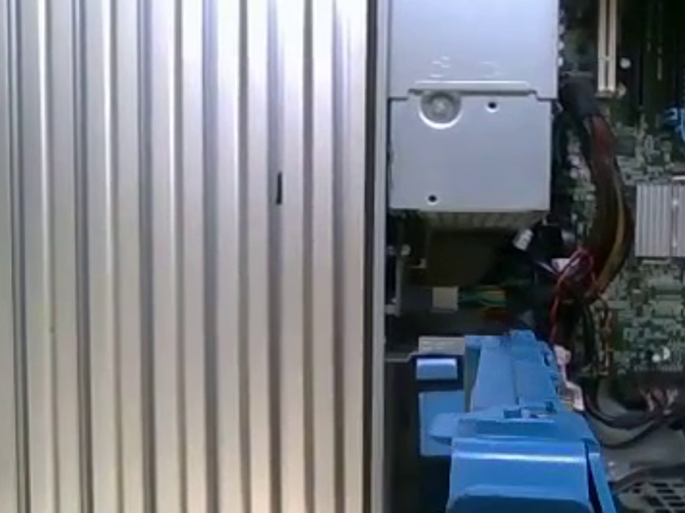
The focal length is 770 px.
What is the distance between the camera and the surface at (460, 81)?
roughly 0.296 m

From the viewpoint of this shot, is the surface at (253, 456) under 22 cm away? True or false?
false

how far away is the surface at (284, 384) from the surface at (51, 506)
roughly 0.160 m

